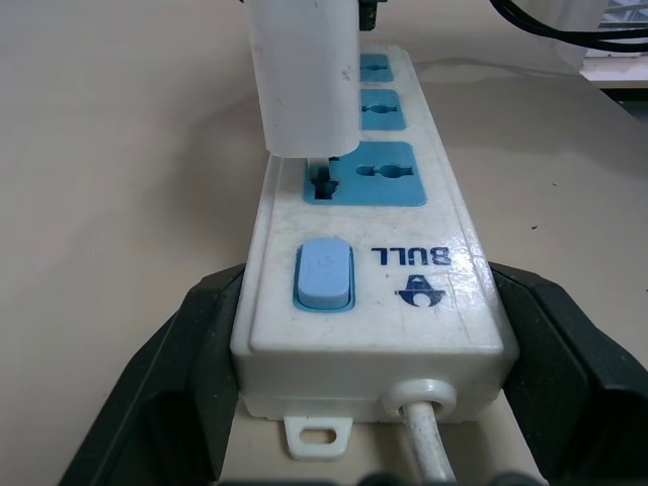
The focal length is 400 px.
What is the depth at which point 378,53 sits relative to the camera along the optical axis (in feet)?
0.65

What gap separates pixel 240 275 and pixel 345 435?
4.5cm

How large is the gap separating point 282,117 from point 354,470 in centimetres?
8.1

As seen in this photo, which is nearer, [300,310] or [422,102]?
[300,310]

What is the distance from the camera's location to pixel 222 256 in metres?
0.13

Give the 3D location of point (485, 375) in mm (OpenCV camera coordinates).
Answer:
(33, 27, 81)

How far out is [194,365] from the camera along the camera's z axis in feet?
0.21

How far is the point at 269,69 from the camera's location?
0.08 meters

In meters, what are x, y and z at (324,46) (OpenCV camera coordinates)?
(0.000, -0.038, 0.075)

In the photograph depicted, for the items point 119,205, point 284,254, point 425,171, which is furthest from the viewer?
point 119,205

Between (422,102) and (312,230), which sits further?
(422,102)

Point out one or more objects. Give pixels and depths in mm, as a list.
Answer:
- power strip (370, 295): 86 mm

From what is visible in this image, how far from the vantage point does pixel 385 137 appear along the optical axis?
0.14m

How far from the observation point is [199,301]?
0.08 meters

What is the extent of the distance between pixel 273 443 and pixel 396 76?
15.3 centimetres

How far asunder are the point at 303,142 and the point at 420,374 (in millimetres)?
57

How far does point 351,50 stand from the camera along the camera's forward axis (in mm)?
79

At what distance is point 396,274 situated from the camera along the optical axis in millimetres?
90
